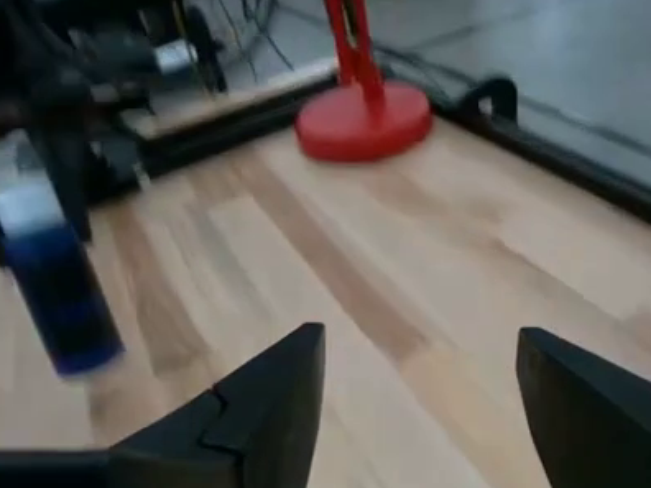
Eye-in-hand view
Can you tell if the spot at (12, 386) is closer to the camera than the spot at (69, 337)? no
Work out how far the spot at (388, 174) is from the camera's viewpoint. 51.0cm
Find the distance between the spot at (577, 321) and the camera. 32.2cm
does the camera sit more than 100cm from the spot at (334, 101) no
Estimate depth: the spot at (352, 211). 47.3cm
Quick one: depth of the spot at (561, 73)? 266.7cm
